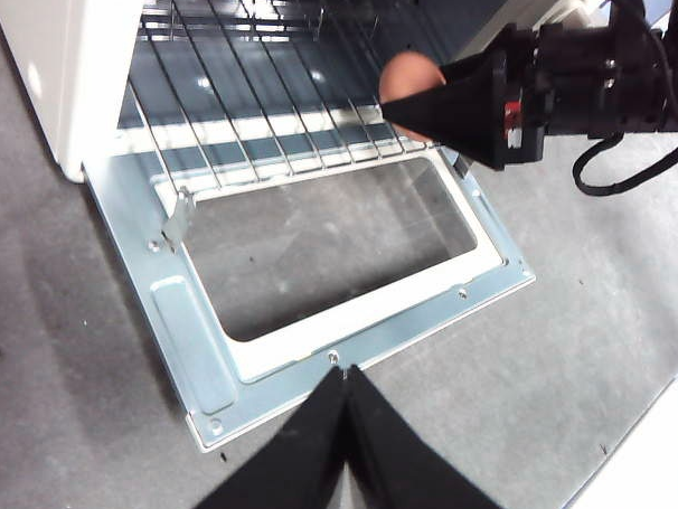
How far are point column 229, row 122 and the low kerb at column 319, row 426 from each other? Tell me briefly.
I can't see the low kerb here.

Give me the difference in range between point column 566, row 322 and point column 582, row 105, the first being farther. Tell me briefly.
Point column 566, row 322 sits 19.3 cm further back.

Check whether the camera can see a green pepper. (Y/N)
N.

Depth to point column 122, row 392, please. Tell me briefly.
That's 27.1 cm.

